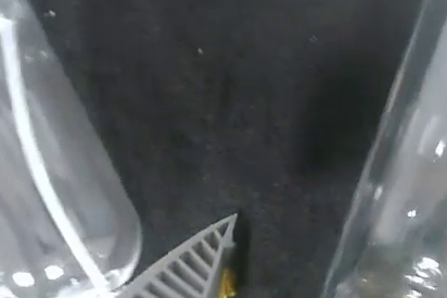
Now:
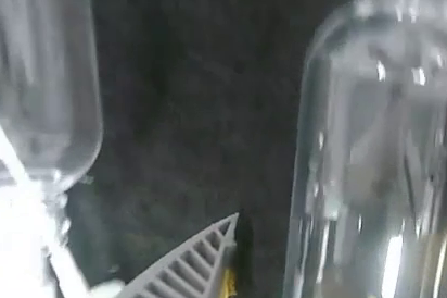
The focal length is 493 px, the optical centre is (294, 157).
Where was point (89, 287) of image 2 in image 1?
out of view
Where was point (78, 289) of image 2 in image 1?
out of view
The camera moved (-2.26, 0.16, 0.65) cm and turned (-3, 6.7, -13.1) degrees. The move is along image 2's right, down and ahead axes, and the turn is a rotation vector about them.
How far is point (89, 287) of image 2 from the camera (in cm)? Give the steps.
Same point in image 1: out of view, so can't triangulate
Estimated depth ~ 16.2 cm
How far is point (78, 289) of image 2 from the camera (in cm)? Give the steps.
Same point in image 1: out of view, so can't triangulate
Estimated depth ~ 15.7 cm
